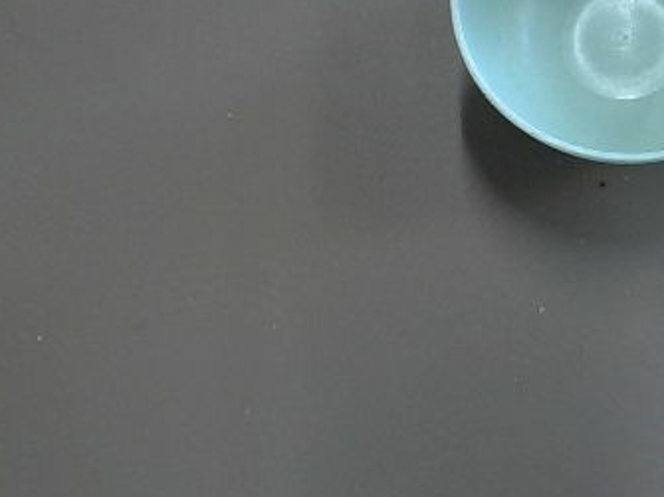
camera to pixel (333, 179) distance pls 40.4 cm
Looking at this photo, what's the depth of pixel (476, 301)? 37.9 cm
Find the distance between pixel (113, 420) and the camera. 41.6 cm
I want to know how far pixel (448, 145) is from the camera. 39.2 cm
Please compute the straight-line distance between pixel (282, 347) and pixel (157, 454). 6.9 cm
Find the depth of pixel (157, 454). 40.9 cm
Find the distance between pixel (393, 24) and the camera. 40.7 cm
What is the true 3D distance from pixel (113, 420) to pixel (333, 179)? 14.0 cm
